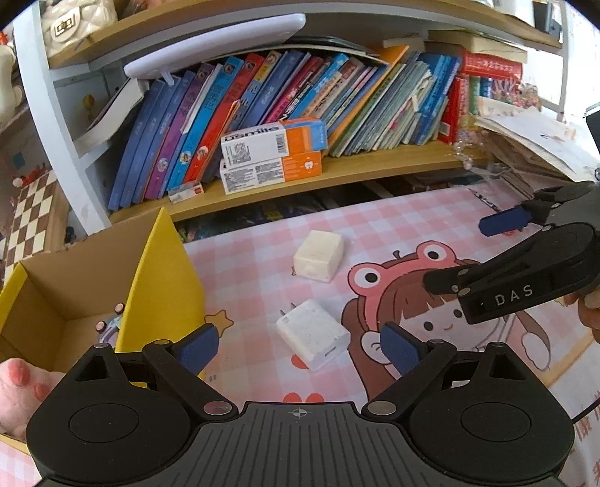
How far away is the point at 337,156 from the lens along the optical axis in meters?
0.443

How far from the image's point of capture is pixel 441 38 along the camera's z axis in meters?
0.387

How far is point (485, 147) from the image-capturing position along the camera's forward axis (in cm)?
41.9

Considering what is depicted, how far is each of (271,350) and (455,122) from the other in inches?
20.05

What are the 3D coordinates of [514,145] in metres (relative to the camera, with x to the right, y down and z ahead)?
(0.352, -0.187, 0.333)

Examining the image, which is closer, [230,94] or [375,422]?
[375,422]

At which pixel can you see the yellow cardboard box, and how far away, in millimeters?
[161, 277], 198 millimeters

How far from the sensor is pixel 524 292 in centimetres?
10.3

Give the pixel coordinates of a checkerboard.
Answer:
[26,210]

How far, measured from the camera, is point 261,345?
250 millimetres

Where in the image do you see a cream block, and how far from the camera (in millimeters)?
[319,255], 293 millimeters

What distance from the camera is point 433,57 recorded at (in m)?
0.377

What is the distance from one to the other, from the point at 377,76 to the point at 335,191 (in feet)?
0.863

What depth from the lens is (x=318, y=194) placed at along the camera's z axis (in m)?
0.576

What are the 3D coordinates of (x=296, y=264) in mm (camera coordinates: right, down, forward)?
(-6, 6, 299)

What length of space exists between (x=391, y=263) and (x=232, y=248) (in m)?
0.201

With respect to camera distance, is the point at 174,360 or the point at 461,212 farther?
the point at 461,212

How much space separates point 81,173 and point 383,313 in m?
0.417

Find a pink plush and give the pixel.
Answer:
(23,390)

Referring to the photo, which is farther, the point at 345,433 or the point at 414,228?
the point at 414,228

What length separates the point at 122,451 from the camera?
0.126 feet

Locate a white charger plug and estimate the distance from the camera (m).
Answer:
(312, 339), 0.221 m
